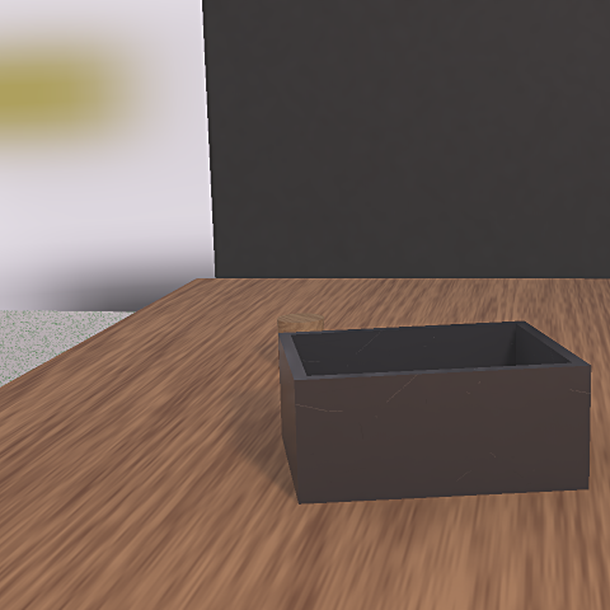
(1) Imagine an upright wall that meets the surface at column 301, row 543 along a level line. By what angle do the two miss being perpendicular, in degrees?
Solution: 0
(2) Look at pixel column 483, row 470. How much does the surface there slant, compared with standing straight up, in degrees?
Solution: 0
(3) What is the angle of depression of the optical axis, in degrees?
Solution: 11
